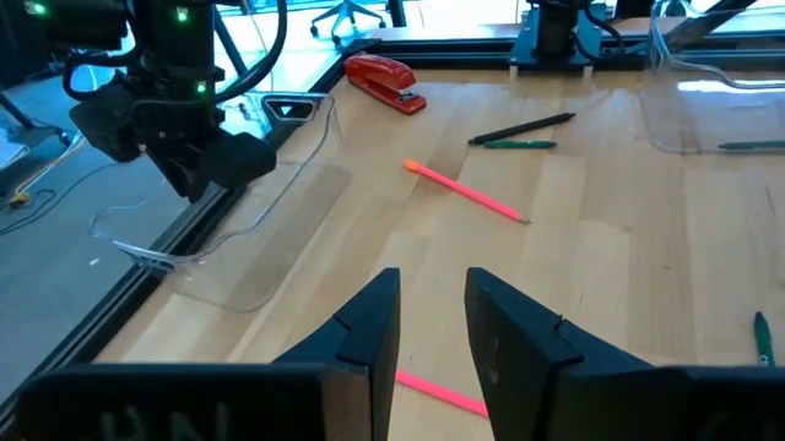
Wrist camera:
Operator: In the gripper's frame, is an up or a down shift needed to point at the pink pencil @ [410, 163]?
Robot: Move down.
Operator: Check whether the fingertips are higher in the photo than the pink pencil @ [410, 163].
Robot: No.
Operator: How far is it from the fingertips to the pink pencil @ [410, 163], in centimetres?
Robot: 42.3 cm, roughly.
